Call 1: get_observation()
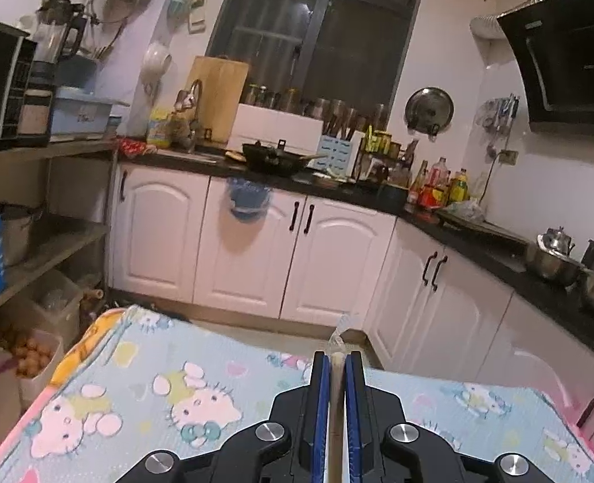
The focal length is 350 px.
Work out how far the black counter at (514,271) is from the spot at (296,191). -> about 931 mm
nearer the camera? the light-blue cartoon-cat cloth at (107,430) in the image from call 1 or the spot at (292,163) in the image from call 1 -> the light-blue cartoon-cat cloth at (107,430) in the image from call 1
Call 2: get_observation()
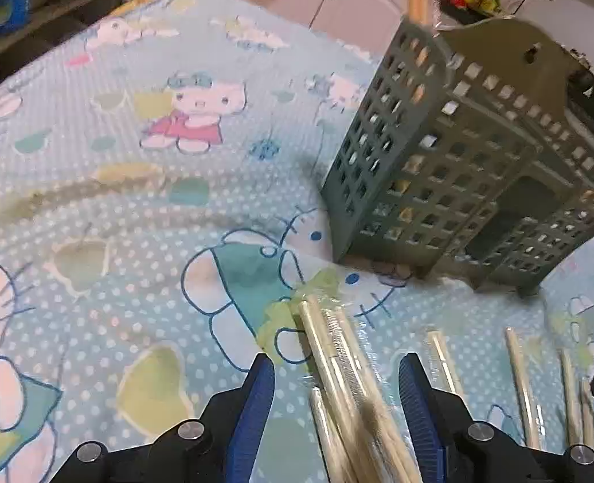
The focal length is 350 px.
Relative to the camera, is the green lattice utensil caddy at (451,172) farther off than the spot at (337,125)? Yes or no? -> no
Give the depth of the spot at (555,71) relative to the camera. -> about 169 mm
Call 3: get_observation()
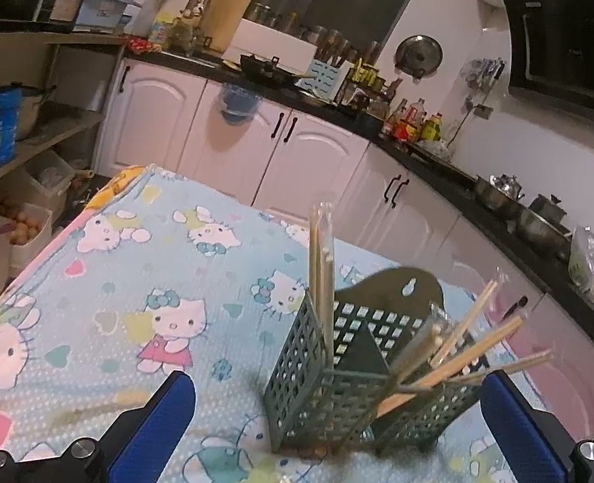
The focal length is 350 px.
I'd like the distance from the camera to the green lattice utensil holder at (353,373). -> about 223 mm
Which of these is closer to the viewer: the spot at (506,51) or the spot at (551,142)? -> the spot at (551,142)
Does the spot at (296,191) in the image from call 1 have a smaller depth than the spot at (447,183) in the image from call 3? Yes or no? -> no
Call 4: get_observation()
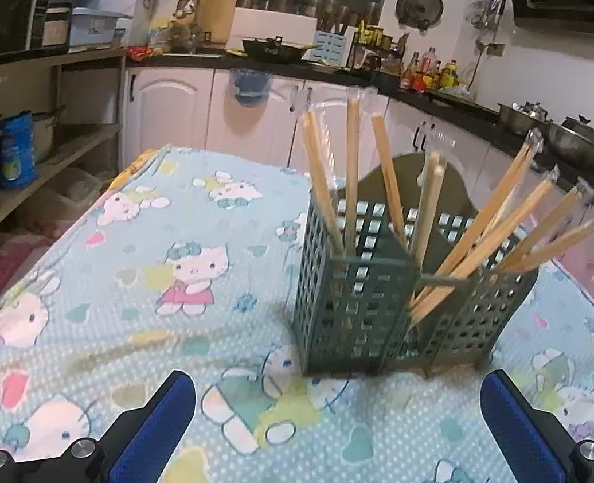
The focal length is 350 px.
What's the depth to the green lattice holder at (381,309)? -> about 230 mm
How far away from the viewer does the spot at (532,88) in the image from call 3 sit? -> about 1288 mm
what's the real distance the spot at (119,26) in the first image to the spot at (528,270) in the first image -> about 1959 mm
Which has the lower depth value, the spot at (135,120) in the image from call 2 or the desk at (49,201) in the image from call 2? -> the desk at (49,201) in the image from call 2
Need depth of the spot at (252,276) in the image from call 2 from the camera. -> about 162 mm
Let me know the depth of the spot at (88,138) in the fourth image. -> about 1212 mm
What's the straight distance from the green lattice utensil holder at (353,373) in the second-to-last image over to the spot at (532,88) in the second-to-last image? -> about 1711 mm
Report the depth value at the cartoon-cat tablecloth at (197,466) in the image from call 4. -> about 175 mm
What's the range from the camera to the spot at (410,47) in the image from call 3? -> about 1888 mm
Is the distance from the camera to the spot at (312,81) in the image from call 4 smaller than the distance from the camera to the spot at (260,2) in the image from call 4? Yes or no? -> yes
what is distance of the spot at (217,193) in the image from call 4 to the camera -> about 516 mm
